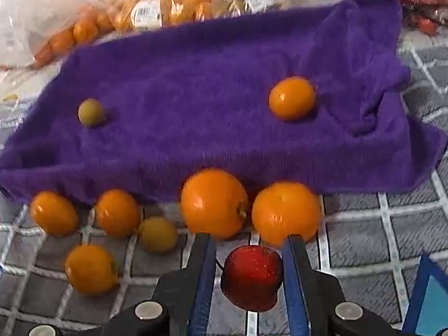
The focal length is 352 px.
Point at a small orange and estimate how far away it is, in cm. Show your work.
Position in the image: (290, 97)
Endpoints: (269, 108), (315, 90)
Size in pixels = sqrt((315 - 269)**2 + (108 - 90)**2) = 49 px
Real size ~ 3.8 cm
Depth = focal length * real size / size in pixels = 352 * 3.8 / 49 = 27.3 cm
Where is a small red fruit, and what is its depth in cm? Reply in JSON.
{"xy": [250, 277], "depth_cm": 10.5}
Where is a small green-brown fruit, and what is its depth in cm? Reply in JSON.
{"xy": [90, 112], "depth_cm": 30.7}
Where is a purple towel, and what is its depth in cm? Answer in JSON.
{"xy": [219, 110], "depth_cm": 30.2}
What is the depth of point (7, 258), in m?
0.229
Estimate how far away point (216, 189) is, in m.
0.204
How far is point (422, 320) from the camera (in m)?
0.158
